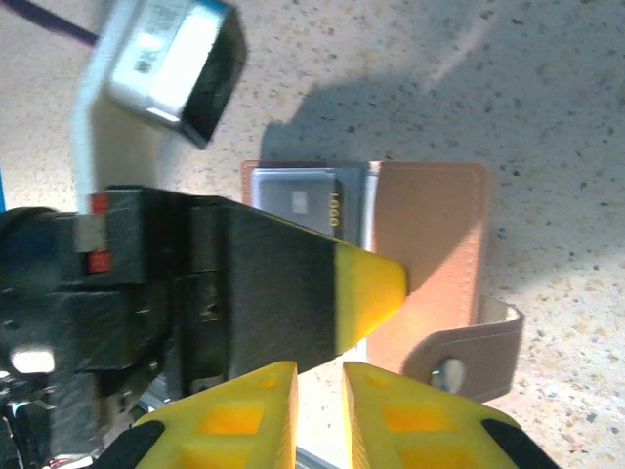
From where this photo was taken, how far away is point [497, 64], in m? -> 0.144 m
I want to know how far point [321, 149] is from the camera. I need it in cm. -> 19.7 cm
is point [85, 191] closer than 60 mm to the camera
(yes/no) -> No
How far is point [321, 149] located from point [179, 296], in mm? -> 112 mm
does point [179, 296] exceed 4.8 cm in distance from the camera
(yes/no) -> Yes
